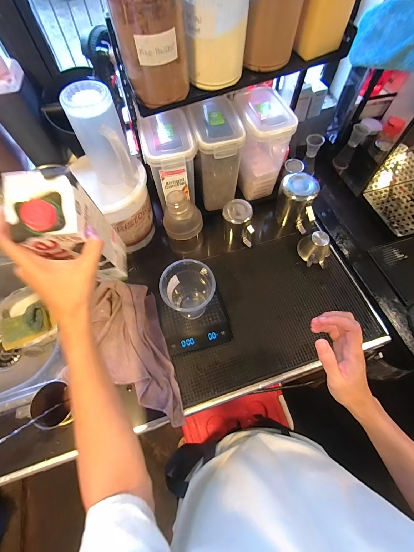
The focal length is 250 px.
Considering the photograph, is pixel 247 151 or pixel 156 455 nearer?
pixel 247 151

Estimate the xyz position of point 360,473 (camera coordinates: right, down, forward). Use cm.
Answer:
(46.3, 59.5, 76.5)

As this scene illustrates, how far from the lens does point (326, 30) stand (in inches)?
16.68

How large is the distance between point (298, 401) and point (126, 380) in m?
0.656

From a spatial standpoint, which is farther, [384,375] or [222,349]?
[384,375]

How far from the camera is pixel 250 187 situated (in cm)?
65.1

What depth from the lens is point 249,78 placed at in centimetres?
45.2

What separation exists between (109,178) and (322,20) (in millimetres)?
450

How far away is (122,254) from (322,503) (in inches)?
17.16

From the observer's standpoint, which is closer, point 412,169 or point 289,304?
point 289,304

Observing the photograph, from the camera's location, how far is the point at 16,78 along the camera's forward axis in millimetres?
468

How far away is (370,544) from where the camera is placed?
22.0 cm

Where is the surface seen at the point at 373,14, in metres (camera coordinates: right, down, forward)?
(0.323, -0.508, 0.492)

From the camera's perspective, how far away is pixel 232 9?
1.120ft

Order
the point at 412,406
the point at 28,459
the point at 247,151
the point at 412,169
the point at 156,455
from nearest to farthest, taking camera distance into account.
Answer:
the point at 28,459 < the point at 247,151 < the point at 412,169 < the point at 412,406 < the point at 156,455

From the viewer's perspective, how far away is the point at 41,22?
0.576 meters

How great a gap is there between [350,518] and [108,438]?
0.274m

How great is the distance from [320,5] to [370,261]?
1.604 feet

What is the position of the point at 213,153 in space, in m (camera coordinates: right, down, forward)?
(0.013, -0.242, 0.501)

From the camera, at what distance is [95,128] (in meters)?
0.411

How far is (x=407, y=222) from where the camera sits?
60.1cm

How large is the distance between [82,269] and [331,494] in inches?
15.79

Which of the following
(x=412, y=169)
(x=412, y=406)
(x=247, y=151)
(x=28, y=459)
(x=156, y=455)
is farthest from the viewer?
(x=156, y=455)
